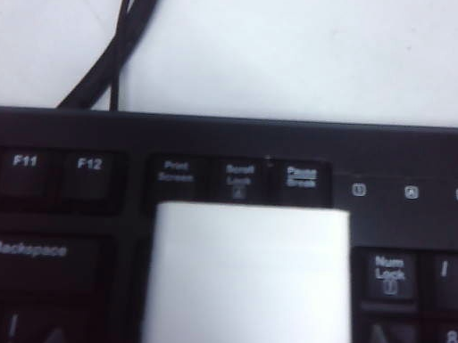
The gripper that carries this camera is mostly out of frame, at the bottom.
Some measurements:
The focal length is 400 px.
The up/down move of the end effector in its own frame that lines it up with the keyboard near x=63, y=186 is 1.8 cm up.
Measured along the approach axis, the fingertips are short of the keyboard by 3.4 cm.
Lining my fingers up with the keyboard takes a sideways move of 4.5 cm left.
